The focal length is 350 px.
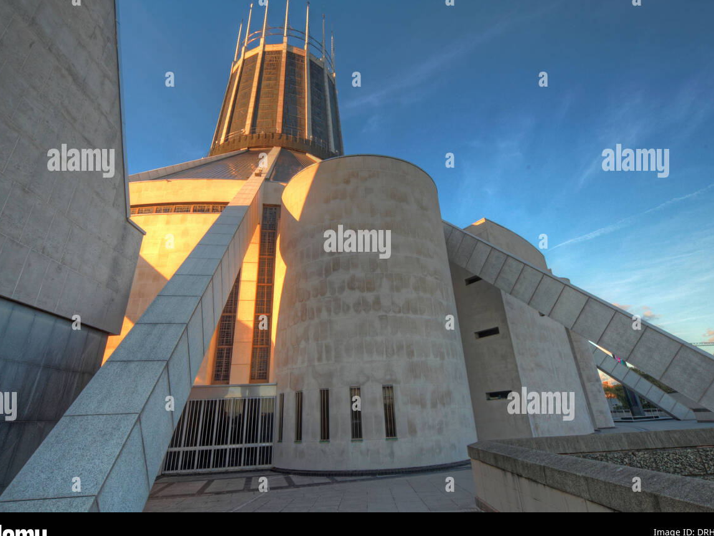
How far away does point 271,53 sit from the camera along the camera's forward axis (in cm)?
6042

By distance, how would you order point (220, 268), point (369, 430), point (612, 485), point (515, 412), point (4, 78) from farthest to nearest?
point (515, 412), point (369, 430), point (220, 268), point (4, 78), point (612, 485)

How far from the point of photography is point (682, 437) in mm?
9220

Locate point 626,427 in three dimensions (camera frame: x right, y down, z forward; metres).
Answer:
(24.24, 14.35, 31.40)

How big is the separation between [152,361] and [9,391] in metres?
5.45

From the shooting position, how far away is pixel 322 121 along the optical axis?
186ft

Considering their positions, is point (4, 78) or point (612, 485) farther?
point (4, 78)

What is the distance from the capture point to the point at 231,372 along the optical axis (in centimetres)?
2200

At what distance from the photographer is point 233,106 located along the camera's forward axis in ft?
181

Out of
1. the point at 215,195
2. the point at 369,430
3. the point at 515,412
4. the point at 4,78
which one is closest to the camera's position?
the point at 4,78

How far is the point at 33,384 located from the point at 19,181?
5.91 m

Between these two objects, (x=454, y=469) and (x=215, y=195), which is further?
(x=215, y=195)

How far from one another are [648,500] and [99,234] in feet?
51.4

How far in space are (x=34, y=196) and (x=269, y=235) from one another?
1616cm

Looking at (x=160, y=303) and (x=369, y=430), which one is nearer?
(x=160, y=303)

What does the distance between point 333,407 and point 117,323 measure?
981 centimetres

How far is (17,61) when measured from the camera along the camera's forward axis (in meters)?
8.94

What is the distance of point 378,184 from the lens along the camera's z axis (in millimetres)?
19617

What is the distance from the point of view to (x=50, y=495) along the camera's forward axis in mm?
5054

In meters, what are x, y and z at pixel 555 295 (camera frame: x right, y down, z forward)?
(10.47, 1.45, 18.46)

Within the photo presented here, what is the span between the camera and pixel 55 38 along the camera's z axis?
32.4 ft

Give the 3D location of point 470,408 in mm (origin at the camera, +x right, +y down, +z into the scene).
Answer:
(5779, 7154, 17825)
